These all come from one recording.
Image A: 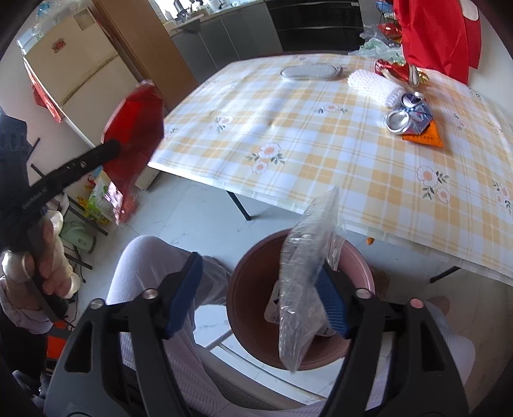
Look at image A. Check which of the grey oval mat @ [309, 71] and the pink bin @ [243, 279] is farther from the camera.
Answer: grey oval mat
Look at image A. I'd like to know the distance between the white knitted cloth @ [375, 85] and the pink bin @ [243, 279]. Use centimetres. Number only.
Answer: 47.2
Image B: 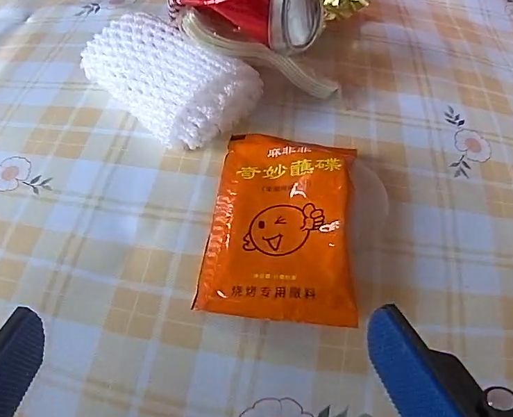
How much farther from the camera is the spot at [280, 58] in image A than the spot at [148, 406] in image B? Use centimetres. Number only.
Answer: 39.9
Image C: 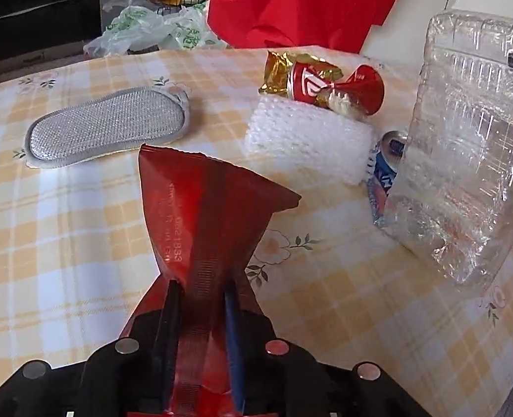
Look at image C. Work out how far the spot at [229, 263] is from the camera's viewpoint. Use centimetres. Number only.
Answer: 12.0
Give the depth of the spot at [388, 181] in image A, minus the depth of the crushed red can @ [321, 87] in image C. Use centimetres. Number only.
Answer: -3.9
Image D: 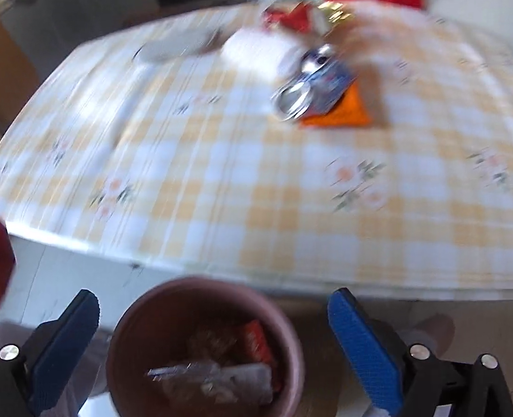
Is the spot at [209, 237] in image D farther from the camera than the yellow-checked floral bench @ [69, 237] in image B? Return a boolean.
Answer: true
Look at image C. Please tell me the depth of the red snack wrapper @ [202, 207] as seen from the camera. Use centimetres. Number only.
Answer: 12.6
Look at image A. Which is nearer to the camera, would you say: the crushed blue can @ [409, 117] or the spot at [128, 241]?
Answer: crushed blue can @ [409, 117]
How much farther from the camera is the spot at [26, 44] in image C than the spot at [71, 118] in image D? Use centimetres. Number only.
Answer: 73.3
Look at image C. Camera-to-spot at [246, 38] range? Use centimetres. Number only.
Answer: 56.5
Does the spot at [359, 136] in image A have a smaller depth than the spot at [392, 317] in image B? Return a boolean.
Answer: false
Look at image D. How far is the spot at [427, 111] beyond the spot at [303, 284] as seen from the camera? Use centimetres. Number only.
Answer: 7.1
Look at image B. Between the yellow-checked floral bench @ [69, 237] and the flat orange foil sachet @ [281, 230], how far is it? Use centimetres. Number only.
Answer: 11.7
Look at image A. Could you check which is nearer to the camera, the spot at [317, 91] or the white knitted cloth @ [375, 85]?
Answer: white knitted cloth @ [375, 85]
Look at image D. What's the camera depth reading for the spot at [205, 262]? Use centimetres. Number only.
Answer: 25.9
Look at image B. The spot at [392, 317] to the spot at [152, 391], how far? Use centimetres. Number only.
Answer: 12.3
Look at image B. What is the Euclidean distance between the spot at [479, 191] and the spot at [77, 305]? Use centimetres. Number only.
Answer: 24.9
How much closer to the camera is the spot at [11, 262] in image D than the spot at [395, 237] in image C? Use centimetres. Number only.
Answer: 9.9
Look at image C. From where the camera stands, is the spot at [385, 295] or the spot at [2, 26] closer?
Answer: spot at [385, 295]
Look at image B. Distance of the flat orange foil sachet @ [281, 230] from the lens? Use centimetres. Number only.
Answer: 21.5
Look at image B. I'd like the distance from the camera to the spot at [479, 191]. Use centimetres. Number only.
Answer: 25.1
